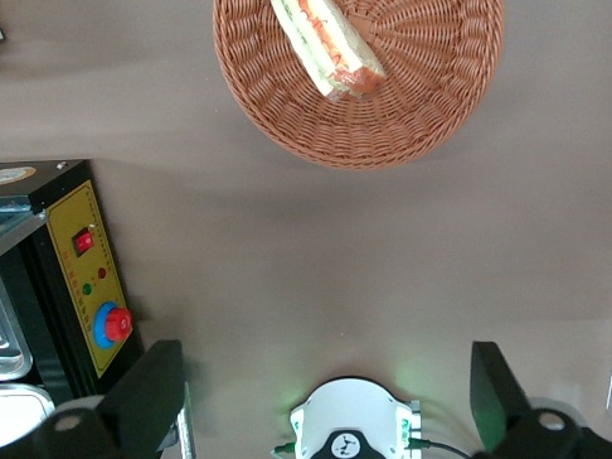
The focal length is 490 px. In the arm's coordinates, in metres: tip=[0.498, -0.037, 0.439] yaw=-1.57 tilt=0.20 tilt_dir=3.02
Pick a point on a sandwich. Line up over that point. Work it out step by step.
Sandwich: at (343, 66)
Where the gripper would land: (363, 103)
Offset right in the picture ~ -0.015 m
Offset up in the picture ~ 0.056 m
Picture right, in the arm's axes = (cos(yaw), sin(yaw)) = (cos(-1.57), sin(-1.57)) = (0.001, -1.000)
Picture up, in the arm's axes = (-sin(yaw), cos(yaw)) = (1.000, 0.001)
Move = offset right * picture right + offset up * picture up = -0.015 * (0.001, -1.000) + 0.056 * (1.000, 0.001) = (0.056, 0.015) m
New position = tip + move = (0.498, -0.037) + (0.056, 0.015) = (0.554, -0.022) m
Distance to move = sqrt(0.056**2 + 0.015**2) = 0.058 m
Lined up to begin with (within 0.02 m)? 0.058 >= 0.02, so no
